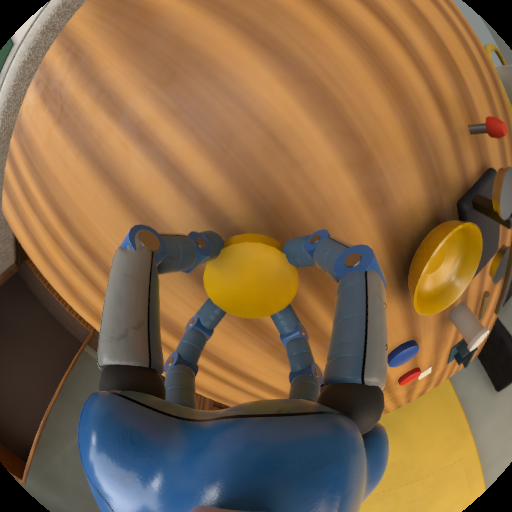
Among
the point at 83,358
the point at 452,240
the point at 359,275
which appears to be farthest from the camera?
the point at 83,358

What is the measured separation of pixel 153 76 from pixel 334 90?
5.37 inches

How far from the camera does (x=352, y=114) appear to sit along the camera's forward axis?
0.107 meters

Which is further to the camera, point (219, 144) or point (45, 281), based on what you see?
point (45, 281)

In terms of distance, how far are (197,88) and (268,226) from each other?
0.121 meters

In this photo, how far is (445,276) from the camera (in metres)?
0.158

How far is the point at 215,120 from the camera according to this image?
0.376 feet

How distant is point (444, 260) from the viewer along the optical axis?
0.155 meters

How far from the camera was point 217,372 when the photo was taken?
0.274m

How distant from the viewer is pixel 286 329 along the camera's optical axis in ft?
0.444

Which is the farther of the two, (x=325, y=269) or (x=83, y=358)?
(x=83, y=358)

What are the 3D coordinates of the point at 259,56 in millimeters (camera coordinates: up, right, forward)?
(140, 2, 89)

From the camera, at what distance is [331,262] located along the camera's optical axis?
8.0 cm

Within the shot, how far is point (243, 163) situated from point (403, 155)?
0.133 meters

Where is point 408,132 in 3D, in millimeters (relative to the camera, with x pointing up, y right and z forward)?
(102, 126, 106)

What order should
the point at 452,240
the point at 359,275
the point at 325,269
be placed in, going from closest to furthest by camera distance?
1. the point at 359,275
2. the point at 325,269
3. the point at 452,240

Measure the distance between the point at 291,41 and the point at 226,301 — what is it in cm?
19.9

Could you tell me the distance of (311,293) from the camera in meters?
0.186

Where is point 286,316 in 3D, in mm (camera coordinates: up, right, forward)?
(-44, 22, 138)

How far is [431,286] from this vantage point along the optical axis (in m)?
0.166

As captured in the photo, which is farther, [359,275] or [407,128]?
[407,128]

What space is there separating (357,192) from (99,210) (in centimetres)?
23.3

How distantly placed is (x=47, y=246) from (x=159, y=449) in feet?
1.052
